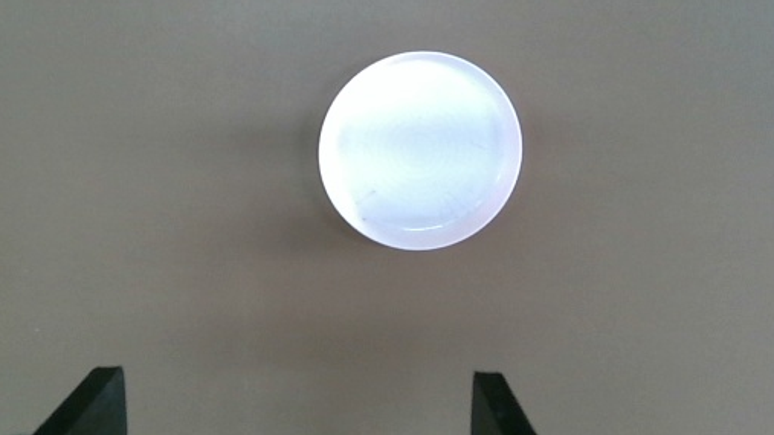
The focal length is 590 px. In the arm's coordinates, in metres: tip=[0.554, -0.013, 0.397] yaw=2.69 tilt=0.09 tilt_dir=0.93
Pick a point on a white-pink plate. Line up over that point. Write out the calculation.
White-pink plate: at (417, 151)
Spot straight below the gripper: (333, 148)
Offset right in the picture ≈ 0.078 m
Offset up in the picture ≈ -0.005 m
Picture right, in the arm's axes = (cos(yaw), sin(yaw)) = (cos(2.69), sin(2.69)) = (-0.900, 0.436)
Picture up, in the arm's axes = (-sin(yaw), cos(yaw)) = (-0.436, -0.900)
Move = offset right × picture right + offset up × picture up = 0.078 × (-0.900, 0.436) + (-0.005) × (-0.436, -0.900) = (-0.068, 0.039) m
Target = tip + move = (0.554, -0.013) + (-0.068, 0.039) = (0.486, 0.026) m
Distance to move = √((-0.068)² + 0.039²) = 0.078 m
Lined up already (within 0.02 m)? 0.078 ≥ 0.02, so no
